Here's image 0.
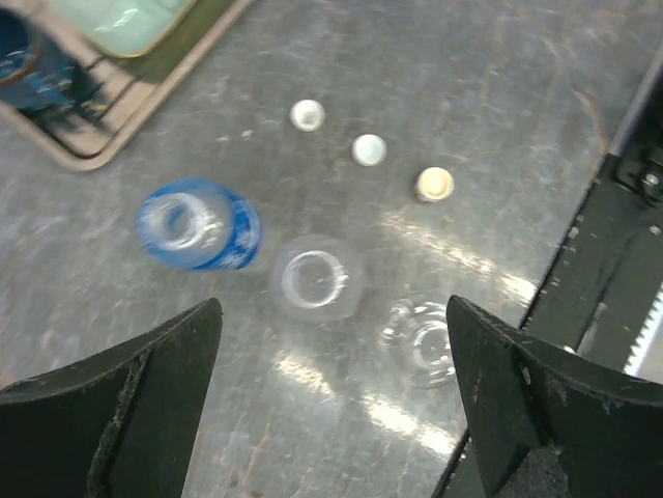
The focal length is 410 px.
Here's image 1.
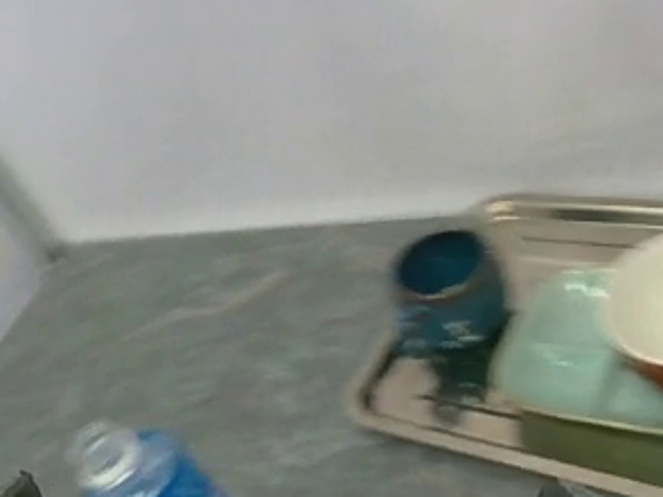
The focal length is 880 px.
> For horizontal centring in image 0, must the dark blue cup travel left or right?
right
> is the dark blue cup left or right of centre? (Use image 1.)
right
